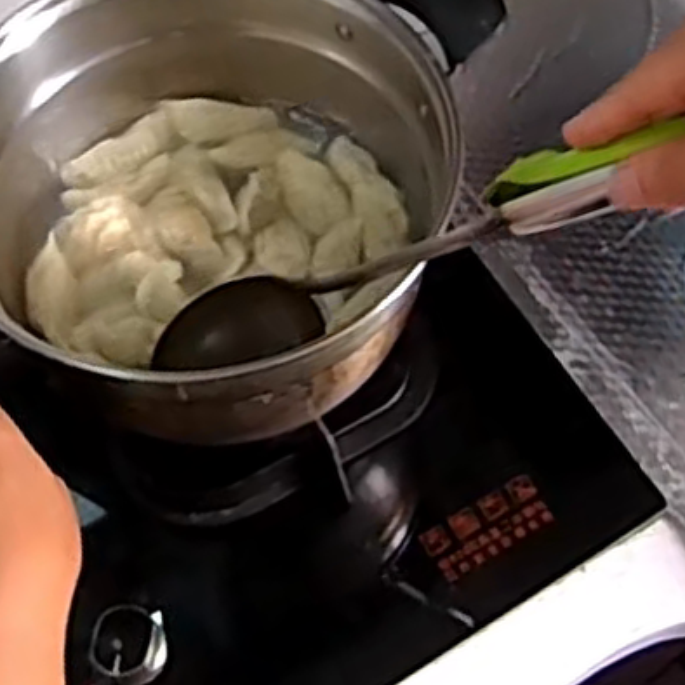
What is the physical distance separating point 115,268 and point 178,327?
0.456 feet

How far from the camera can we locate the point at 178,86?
71.8cm

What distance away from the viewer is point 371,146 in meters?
0.697

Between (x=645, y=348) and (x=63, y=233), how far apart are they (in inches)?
16.66

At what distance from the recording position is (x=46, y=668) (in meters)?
0.391

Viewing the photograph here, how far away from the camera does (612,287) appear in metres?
0.823

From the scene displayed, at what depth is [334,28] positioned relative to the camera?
63.7cm

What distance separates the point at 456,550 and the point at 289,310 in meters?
0.225

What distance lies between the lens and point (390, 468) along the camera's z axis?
93.1cm

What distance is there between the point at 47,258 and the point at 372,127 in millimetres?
219

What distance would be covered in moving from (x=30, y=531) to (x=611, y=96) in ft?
0.853

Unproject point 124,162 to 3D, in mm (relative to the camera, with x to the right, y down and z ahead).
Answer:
(-137, -114, 693)

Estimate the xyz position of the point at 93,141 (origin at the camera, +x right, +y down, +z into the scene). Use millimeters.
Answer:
(-156, -127, 691)

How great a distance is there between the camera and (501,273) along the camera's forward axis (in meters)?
0.813

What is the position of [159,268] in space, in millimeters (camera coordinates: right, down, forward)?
(-107, -43, 643)

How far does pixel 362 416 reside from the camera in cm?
75.1

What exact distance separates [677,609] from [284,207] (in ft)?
1.191

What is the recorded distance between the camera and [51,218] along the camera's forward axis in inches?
26.84
